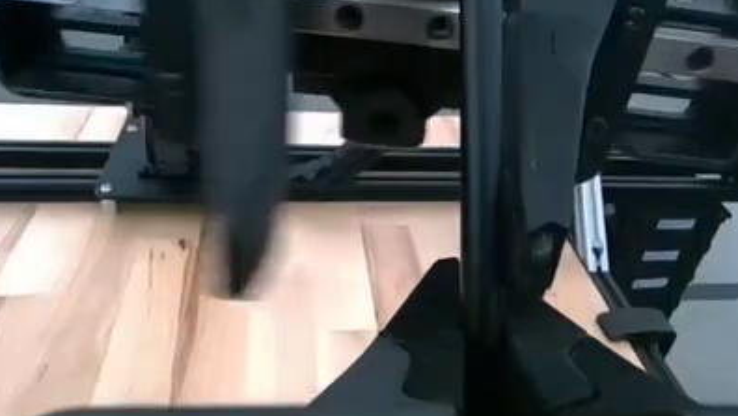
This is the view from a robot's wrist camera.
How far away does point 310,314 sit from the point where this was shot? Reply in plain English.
I'd say 18.2 in.

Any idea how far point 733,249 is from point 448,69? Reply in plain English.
About 81.2 in apart.

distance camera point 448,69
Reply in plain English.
I'd say 5.6 in.

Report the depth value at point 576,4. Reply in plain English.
4.2 in from the camera.

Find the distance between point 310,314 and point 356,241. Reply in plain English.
Roughly 3.8 in.

